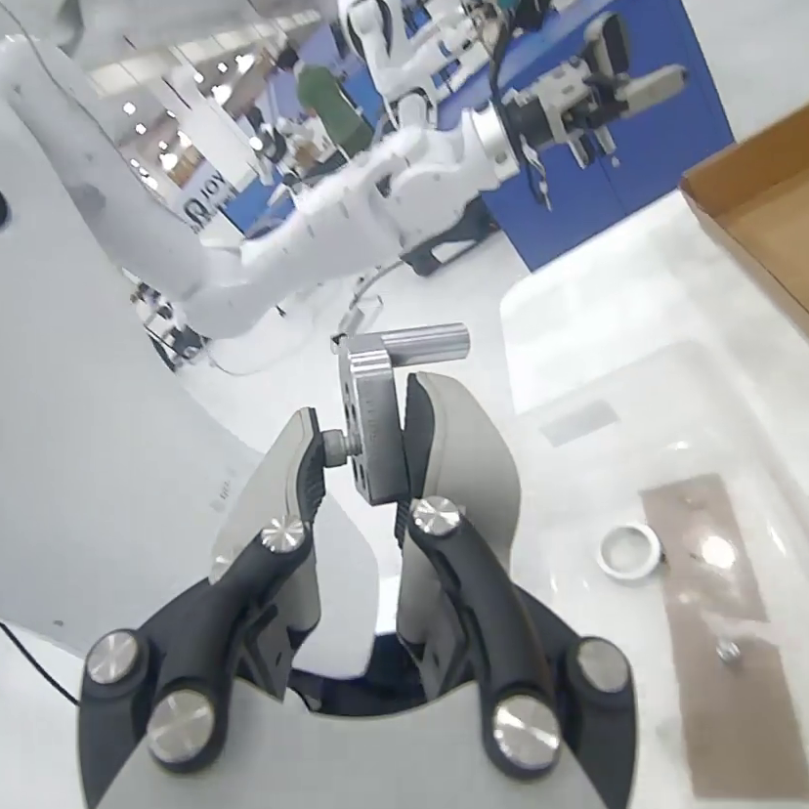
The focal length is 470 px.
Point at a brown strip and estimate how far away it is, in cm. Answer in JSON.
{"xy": [744, 739], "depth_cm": 25.9}
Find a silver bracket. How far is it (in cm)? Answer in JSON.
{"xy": [369, 359], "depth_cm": 12.5}
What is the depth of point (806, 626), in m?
0.27
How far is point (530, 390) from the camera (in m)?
0.55
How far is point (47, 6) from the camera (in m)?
4.11
